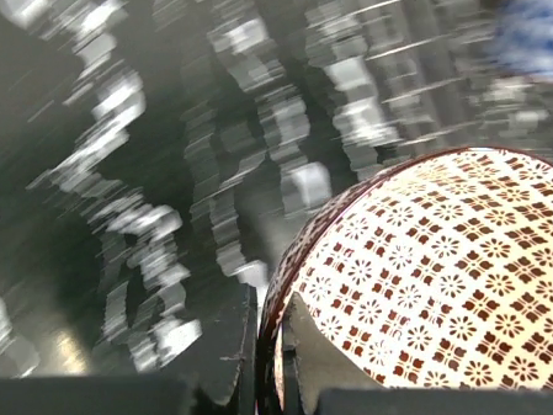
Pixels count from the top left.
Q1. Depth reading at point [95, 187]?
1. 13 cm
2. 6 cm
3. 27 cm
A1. 3

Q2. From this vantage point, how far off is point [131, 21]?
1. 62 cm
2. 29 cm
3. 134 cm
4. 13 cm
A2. 2

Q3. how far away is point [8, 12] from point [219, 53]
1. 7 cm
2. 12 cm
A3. 2

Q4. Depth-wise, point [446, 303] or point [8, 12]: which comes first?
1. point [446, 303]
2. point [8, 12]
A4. 1

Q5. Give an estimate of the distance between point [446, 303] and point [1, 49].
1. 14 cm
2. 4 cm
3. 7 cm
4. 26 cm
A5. 4

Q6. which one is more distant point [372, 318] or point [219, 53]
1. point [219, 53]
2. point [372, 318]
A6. 1

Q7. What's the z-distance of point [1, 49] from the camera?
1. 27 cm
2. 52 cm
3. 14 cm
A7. 1

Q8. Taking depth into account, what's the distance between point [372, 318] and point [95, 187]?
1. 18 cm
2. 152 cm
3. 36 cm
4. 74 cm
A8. 1

